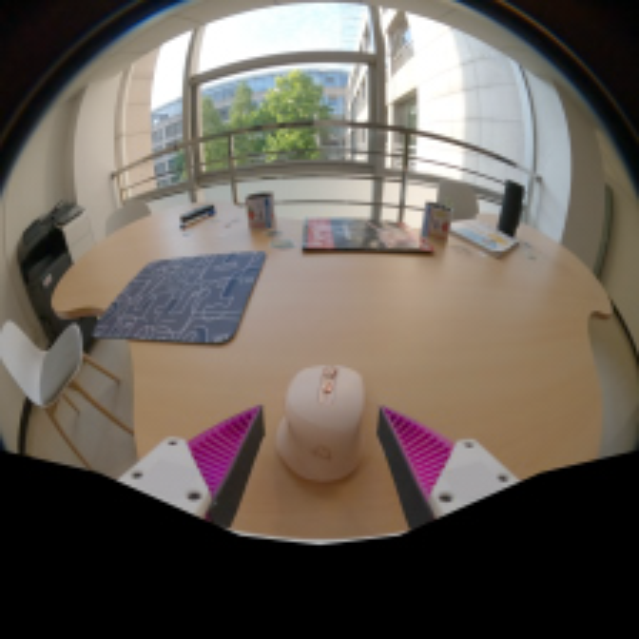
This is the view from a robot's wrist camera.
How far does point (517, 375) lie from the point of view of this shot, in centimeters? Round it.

23 centimeters

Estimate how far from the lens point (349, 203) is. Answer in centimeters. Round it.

179 centimeters

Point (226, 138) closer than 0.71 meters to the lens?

no

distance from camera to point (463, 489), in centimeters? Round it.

6 centimeters

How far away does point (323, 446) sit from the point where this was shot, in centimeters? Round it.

16 centimeters

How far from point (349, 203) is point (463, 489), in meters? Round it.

1.98 meters

